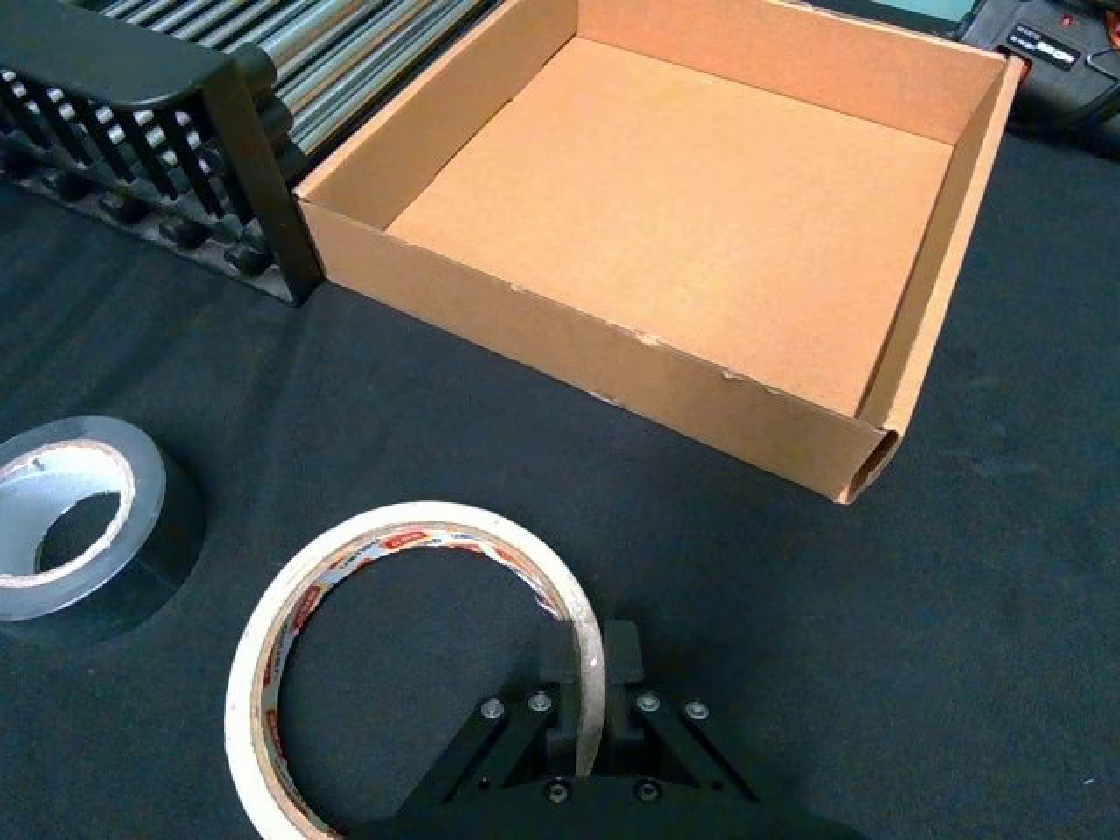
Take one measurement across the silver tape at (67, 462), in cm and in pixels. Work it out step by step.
True span: about 6.1 cm
Edge pixels: (102, 417), (102, 637)
Apparent span = 637 - 417 = 220 px
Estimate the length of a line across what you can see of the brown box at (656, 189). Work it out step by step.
True span: about 20.1 cm
Edge pixels: (392, 102), (951, 288)
Apparent span = sqrt((951 - 392)^2 + (288 - 102)^2) = 589 px
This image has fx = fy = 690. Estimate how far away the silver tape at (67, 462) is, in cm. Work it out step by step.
Distance from the camera = focal length * true span / apparent span = 690 * 6.1 / 220 = 19.1 cm
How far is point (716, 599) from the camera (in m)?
0.191
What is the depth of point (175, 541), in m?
0.188
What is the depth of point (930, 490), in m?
0.208
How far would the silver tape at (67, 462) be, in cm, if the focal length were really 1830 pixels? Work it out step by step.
Distance from the camera = focal length * true span / apparent span = 1830 * 6.1 / 220 = 50.7 cm
